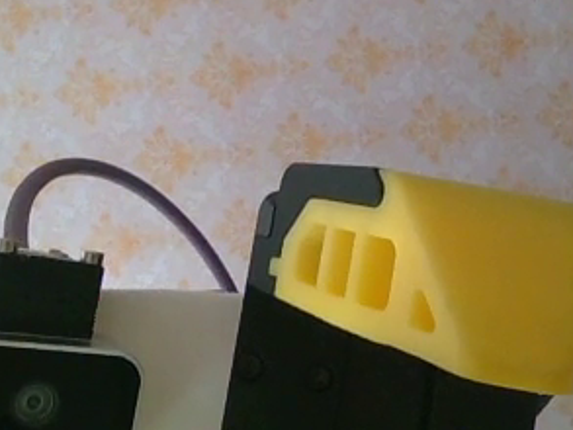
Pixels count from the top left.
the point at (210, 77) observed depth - 68.9 centimetres
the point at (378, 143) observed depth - 69.2 centimetres
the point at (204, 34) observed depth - 68.2 centimetres
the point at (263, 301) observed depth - 16.4 centimetres
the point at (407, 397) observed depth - 16.4 centimetres
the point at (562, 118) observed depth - 67.7 centimetres
